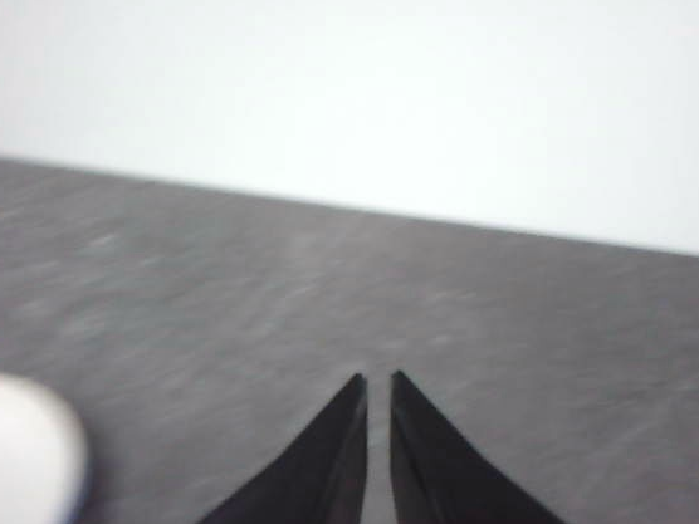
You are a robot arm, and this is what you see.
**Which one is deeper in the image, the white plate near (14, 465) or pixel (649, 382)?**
Pixel (649, 382).

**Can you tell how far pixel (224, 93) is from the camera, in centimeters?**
75.3 cm.

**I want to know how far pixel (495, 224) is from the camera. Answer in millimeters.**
739 mm.

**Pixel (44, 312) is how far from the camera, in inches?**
21.1 in.

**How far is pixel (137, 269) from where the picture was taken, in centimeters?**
61.0 cm.

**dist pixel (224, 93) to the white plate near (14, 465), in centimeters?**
52.5 cm.

